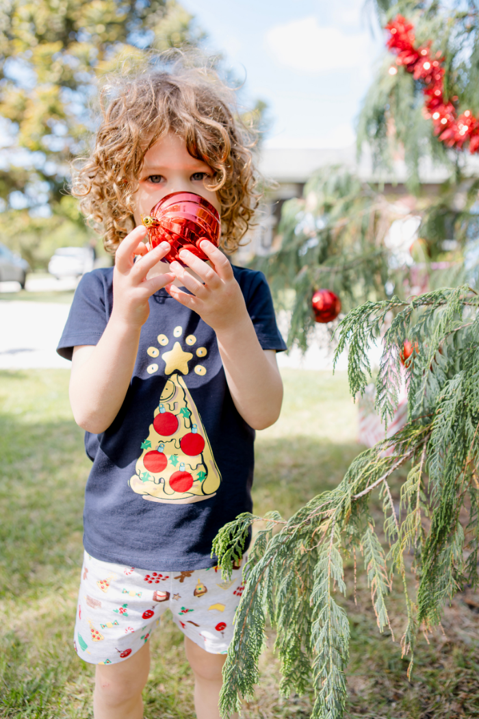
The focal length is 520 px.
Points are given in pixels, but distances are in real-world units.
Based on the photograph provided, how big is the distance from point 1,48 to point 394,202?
19.0 meters

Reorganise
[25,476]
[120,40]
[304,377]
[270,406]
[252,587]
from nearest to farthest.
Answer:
[252,587]
[270,406]
[25,476]
[304,377]
[120,40]

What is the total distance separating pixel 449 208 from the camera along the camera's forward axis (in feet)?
8.75

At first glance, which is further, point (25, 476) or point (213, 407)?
point (25, 476)

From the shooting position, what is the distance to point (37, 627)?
1925 mm

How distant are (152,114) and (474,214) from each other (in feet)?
5.66

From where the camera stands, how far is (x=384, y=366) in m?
0.93

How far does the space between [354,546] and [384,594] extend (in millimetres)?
100

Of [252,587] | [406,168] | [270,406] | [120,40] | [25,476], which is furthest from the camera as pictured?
[120,40]

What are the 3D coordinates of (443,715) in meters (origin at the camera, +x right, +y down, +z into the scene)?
(0.60, 1.04, 1.53)

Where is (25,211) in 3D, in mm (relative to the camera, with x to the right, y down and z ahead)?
(-7346, -5089, 17859)

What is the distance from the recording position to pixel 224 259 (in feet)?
3.31

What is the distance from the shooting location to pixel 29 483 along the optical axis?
3.22 metres

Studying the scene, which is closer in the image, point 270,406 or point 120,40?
point 270,406

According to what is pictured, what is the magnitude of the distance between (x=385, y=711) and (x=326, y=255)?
189cm

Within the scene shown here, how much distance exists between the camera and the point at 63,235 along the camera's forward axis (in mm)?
42906

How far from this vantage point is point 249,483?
134 cm

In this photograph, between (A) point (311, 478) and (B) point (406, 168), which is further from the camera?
(A) point (311, 478)

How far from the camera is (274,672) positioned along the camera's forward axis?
1.77 meters

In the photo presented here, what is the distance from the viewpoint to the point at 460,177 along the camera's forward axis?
2.59m

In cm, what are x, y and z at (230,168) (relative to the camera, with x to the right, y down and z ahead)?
(-2, -48, 132)

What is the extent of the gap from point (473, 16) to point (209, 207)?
1.51 metres

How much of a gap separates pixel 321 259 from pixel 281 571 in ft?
5.95
